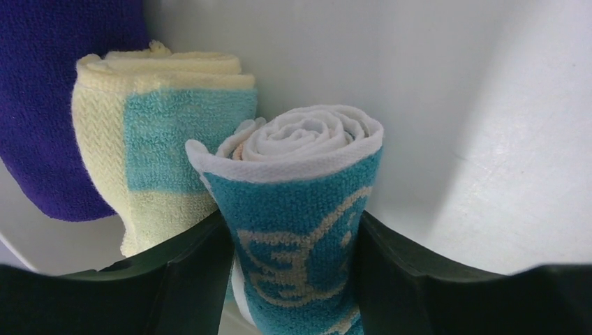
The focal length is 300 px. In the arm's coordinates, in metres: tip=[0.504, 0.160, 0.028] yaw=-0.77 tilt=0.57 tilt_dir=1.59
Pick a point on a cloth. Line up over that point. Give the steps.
Cloth: pixel (157, 98)
Where the gripper would land: (292, 209)
Error right in the picture ≈ -0.028 m
Error up in the picture ≈ 0.062 m
Picture right, in the arm's axes = (cos(yaw), sin(yaw)) = (cos(-0.77), sin(-0.77)) = (0.718, -0.696)
Picture up, in the arm's axes = (-sin(yaw), cos(yaw)) = (0.696, 0.718)
Move = error right × picture right + error up × picture up = -0.028 × (0.718, -0.696) + 0.062 × (0.696, 0.718) = (0.023, 0.064) m
Goal = tip + move = (0.504, 0.160) + (0.023, 0.064) = (0.527, 0.224) m
Length of the move = √(0.023² + 0.064²) = 0.068 m
Lined up to begin with (within 0.02 m)? 0.068 ≥ 0.02, so no
